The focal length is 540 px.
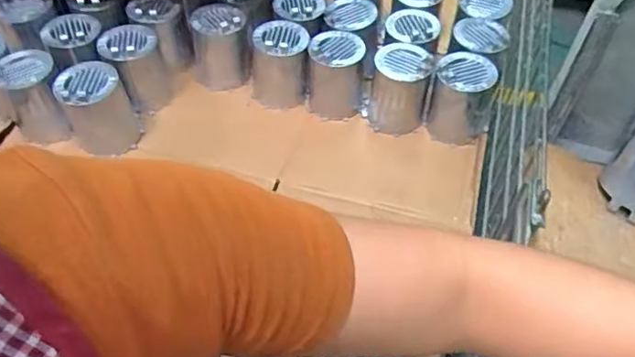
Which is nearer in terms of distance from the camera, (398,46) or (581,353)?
(581,353)

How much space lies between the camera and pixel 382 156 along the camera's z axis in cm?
87.6

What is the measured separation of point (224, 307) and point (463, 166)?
0.660 m

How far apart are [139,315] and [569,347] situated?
9.97 inches

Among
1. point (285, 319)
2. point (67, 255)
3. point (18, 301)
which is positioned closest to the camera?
point (18, 301)

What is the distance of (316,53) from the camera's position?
2.683ft

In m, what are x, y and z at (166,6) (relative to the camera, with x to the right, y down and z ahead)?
(-0.248, -0.282, 0.894)

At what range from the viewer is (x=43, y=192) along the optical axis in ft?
0.723

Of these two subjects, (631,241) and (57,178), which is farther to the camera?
(631,241)

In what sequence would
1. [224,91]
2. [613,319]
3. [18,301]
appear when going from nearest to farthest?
1. [18,301]
2. [613,319]
3. [224,91]

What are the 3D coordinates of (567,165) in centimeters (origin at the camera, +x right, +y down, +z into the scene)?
(29.0, -1.5, 62.8)

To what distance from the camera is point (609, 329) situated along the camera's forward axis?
323 mm

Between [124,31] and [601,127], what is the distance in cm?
67.8

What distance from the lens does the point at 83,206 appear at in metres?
0.220

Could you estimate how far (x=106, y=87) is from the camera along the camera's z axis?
2.441 feet

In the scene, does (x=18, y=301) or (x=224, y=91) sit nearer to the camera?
(x=18, y=301)

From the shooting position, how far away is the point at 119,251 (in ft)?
0.713

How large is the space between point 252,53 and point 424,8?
11.58 inches

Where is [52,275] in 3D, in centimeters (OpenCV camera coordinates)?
(-10.1, 3.7, 20.8)

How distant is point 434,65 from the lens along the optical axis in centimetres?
79.2

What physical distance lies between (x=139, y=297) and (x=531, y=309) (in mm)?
232

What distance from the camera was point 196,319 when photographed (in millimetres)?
235

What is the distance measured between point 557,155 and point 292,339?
18.94 inches
